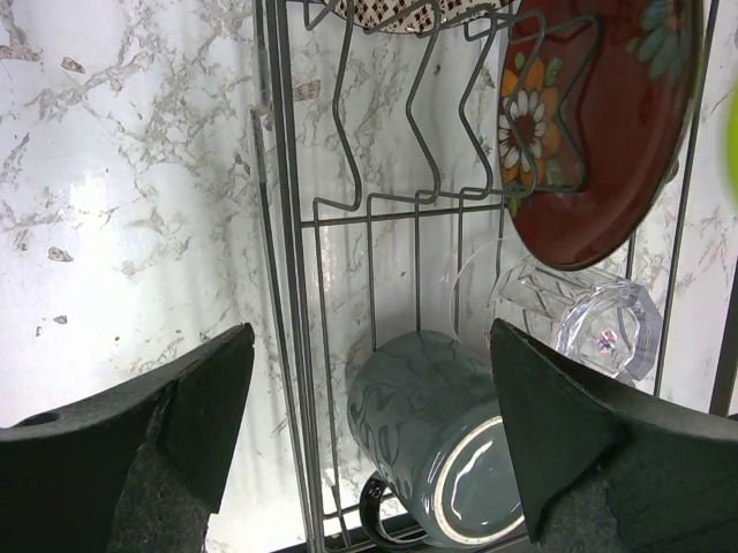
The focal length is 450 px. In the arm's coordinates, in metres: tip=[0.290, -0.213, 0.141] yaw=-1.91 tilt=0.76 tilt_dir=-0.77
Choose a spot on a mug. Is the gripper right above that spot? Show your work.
Mug: pixel (450, 449)
Spot straight below the gripper: (292, 269)
Offset right in the image: about 0.044 m
Offset up in the image: about -0.064 m
Image right, in the arm's axes = (cos(yaw), sin(yaw)) = (cos(-1.91), sin(-1.91)) = (-0.333, -0.943)
Image up, in the arm's axes = (-sin(yaw), cos(yaw)) = (0.943, -0.333)
Move = offset right * image right + offset up * image up = 0.044 * (-0.333, -0.943) + (-0.064) * (0.943, -0.333) = (-0.075, -0.020) m
Goal = tip + move = (0.290, -0.213) + (-0.075, -0.020) = (0.215, -0.233) m
Length of the move = sqrt((-0.075)^2 + (-0.020)^2) = 0.078 m
Lined up (within 0.02 m)? 0.078 >= 0.02, so no
